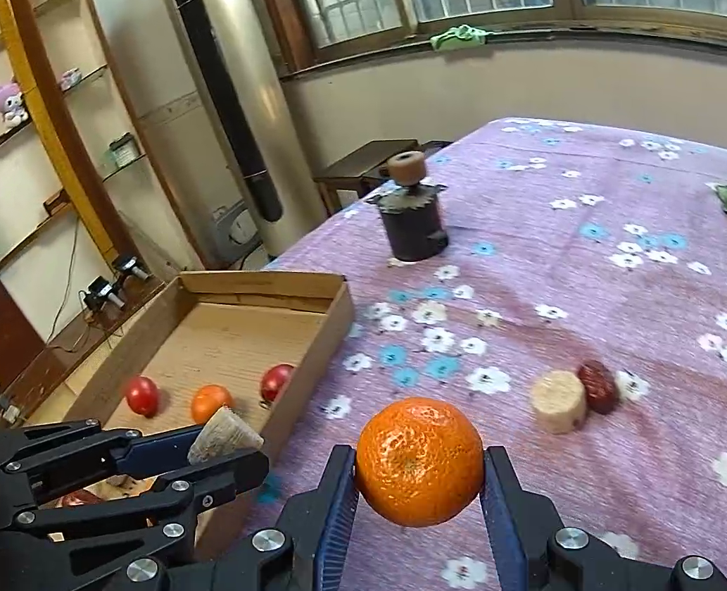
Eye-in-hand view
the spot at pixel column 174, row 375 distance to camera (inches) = 14.0
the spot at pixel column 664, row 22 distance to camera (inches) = 32.9
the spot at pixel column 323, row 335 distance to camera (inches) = 12.0
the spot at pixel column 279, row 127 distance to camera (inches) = 72.2
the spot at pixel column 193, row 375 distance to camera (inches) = 13.7
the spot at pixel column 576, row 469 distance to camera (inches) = 7.6
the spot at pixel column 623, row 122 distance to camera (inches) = 40.4
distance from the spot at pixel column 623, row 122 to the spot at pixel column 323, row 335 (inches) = 46.7
